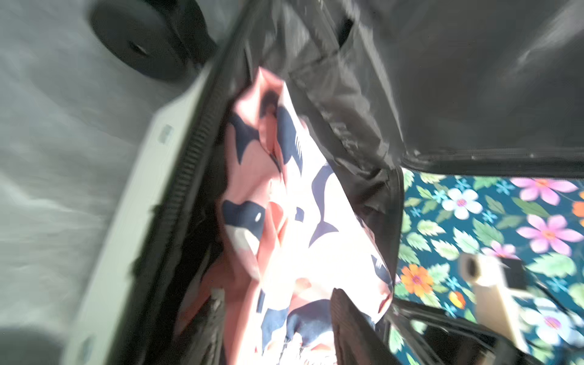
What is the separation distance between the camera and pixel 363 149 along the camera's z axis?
301 mm

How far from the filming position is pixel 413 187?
73.2 centimetres

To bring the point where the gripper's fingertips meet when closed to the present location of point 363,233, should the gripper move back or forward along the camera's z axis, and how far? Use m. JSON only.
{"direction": "forward", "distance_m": 0.125}

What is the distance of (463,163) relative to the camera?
0.312m

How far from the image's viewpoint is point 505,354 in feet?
0.592

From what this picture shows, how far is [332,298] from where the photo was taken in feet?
0.297

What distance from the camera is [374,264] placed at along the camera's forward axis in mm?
224

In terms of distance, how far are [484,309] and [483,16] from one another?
0.832ft

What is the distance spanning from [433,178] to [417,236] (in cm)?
19.4

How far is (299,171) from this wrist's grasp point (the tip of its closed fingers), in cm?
7.1

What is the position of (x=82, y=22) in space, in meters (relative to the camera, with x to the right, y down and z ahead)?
(-0.139, -0.104, 0.141)

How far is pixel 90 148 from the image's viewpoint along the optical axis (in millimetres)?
145

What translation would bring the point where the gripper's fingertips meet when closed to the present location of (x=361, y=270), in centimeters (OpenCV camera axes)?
(8.3, 3.5, 11.9)

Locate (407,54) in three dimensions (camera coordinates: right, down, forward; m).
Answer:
(0.116, -0.112, 0.189)

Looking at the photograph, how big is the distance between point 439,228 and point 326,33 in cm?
73.6

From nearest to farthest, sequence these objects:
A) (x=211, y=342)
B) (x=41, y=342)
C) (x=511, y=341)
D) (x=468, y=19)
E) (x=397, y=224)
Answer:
(x=211, y=342) < (x=41, y=342) < (x=468, y=19) < (x=511, y=341) < (x=397, y=224)

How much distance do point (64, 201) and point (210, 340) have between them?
0.142 meters

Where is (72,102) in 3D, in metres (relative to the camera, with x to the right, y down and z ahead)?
(-0.143, -0.051, 0.138)

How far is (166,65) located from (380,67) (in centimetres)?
19.5

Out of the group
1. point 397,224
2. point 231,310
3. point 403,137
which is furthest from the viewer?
point 397,224

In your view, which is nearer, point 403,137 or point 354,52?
point 354,52

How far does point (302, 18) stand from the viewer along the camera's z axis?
0.140 m

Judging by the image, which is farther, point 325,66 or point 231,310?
point 325,66

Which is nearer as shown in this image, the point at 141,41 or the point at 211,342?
the point at 211,342

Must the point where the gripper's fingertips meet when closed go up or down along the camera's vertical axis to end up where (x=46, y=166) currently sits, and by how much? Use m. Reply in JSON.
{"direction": "up", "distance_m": 0.061}

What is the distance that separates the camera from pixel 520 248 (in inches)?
21.35

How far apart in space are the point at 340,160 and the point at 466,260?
19.0cm
